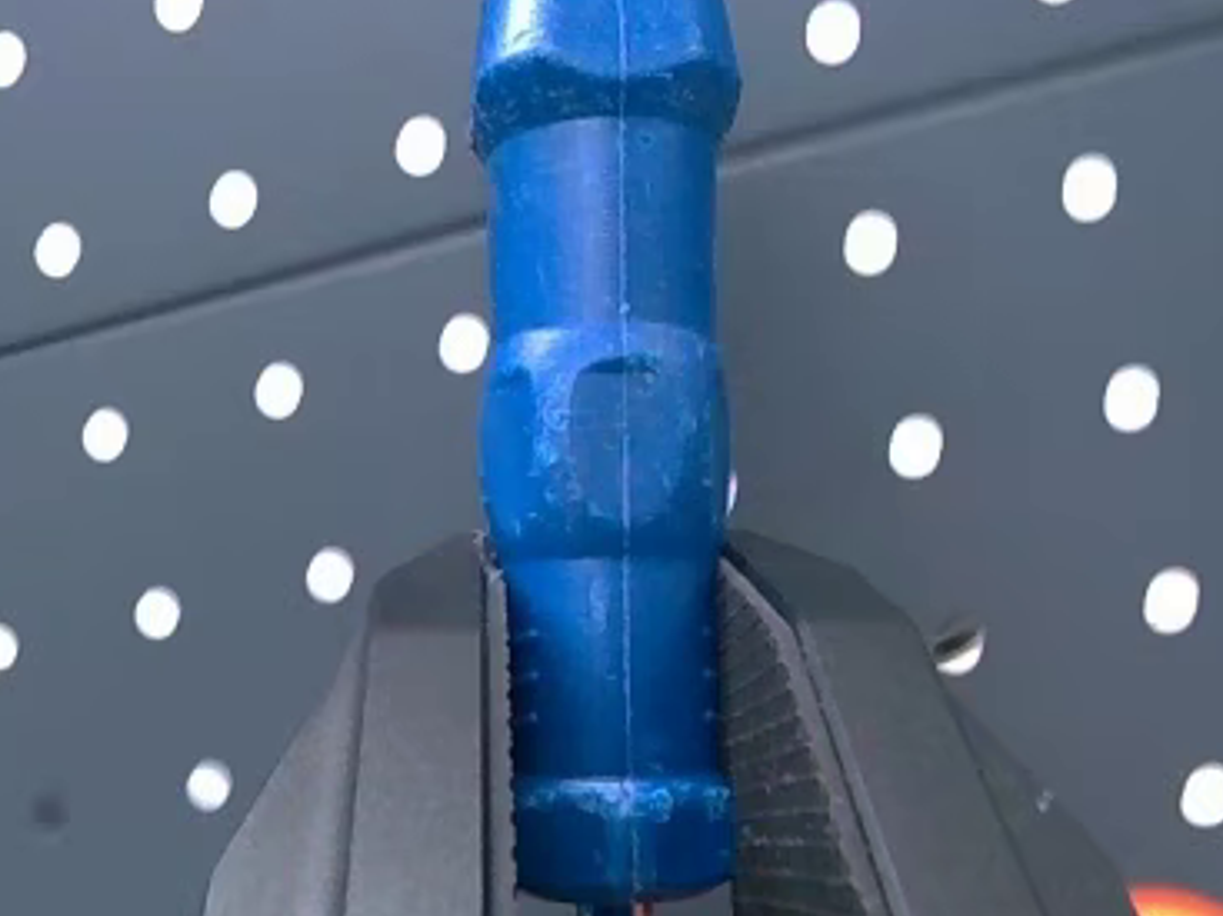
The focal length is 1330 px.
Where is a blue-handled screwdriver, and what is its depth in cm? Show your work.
Pixel: (604, 64)
Edge pixels: (484, 491), (724, 491)
Apparent span = 724 - 484 = 240 px
True span ≈ 1.7 cm
Depth = focal length × true span / apparent span = 1330 × 1.7 / 240 = 9.4 cm
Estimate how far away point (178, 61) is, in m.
0.156
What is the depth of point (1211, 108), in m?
0.134
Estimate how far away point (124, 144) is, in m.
0.158
